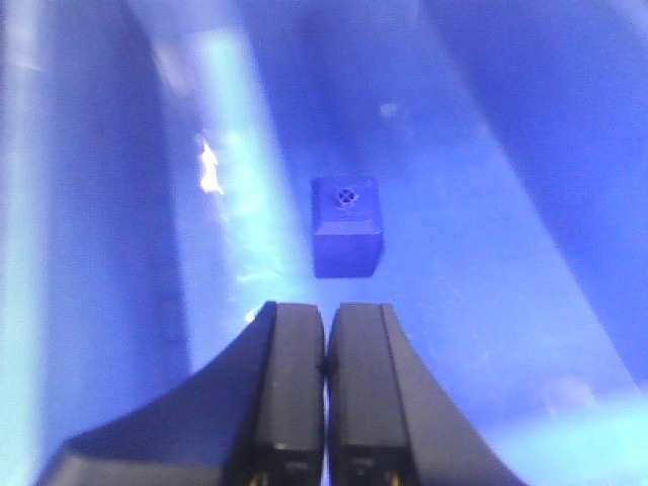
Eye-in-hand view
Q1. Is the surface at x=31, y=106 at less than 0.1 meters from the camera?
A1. Nope.

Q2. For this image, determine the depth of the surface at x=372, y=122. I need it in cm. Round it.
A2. About 47 centimeters.

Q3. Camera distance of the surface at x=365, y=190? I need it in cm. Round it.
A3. About 33 centimeters.

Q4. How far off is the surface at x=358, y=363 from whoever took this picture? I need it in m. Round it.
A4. About 0.09 meters.

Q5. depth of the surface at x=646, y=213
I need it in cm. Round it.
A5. About 30 centimeters.

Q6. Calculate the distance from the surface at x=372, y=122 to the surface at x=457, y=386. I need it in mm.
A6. About 249 millimeters.

